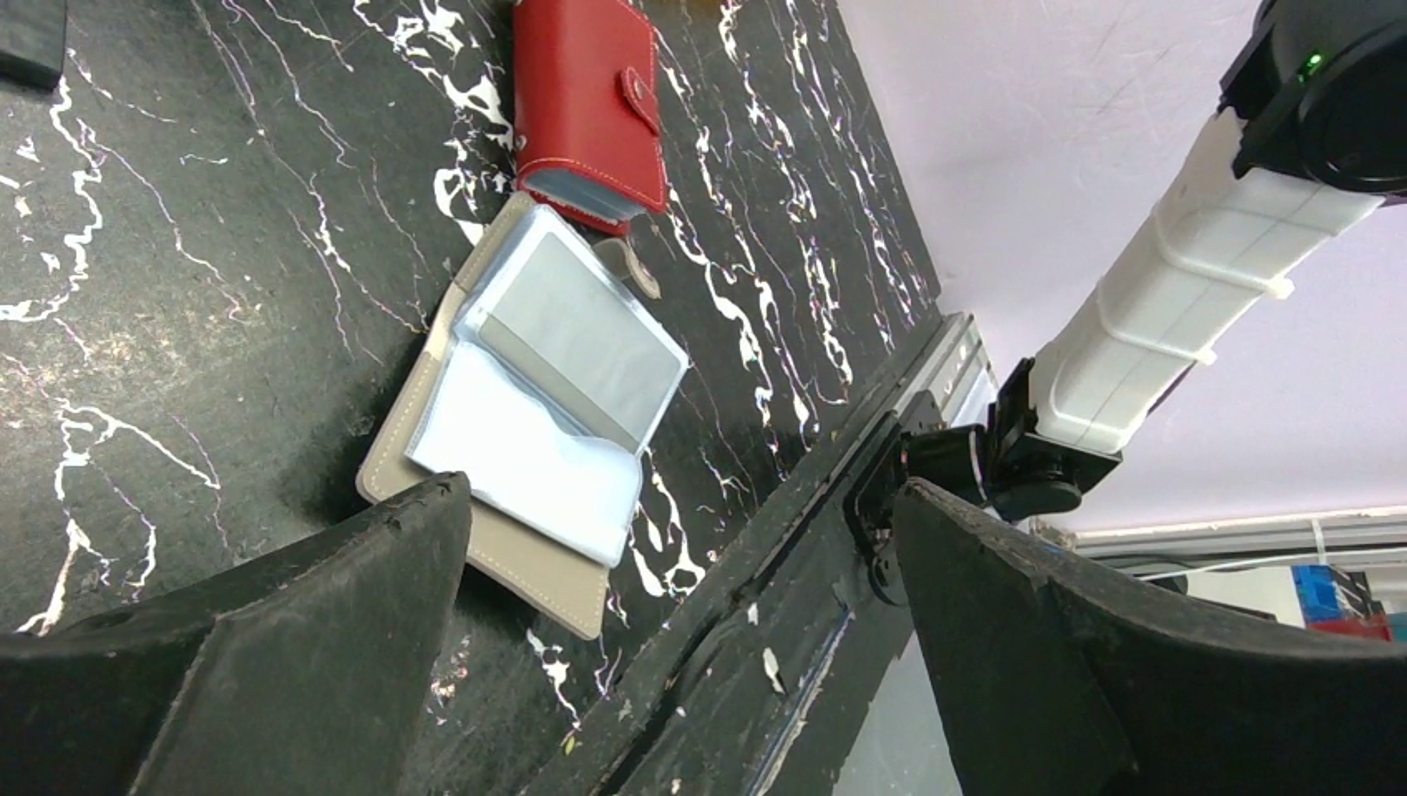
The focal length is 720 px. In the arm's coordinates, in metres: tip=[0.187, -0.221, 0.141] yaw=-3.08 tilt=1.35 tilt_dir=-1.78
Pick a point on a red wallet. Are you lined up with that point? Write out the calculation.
Red wallet: at (583, 40)
Spot straight below the gripper: (364, 549)
Gap right in the picture ≈ 0.043 m
Gap up in the picture ≈ 0.224 m
Picture right, in the arm's axes = (cos(yaw), sin(yaw)) = (cos(-3.08), sin(-3.08)) = (-0.998, -0.062)
Picture up, in the arm's axes = (-sin(yaw), cos(yaw)) = (0.062, -0.998)
Move = gap right * picture right + gap up * picture up = 0.043 * (-0.998, -0.062) + 0.224 * (0.062, -0.998) = (-0.029, -0.226) m
Target = tip + move = (0.187, -0.221) + (-0.029, -0.226) = (0.158, -0.447) m
Length of the move = sqrt((-0.029)^2 + (-0.226)^2) = 0.228 m
Lined up (within 0.02 m)? 0.228 >= 0.02, so no
